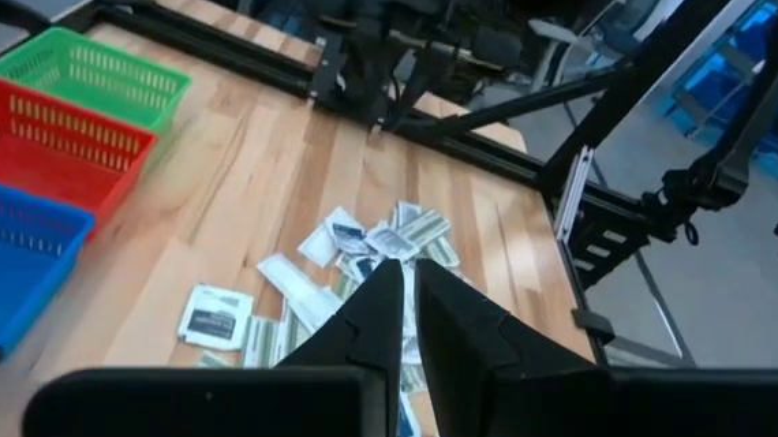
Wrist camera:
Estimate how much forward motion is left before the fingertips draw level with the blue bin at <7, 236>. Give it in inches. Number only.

8.7

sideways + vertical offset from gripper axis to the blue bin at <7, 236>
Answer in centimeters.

30.0 to the left and 8.8 down

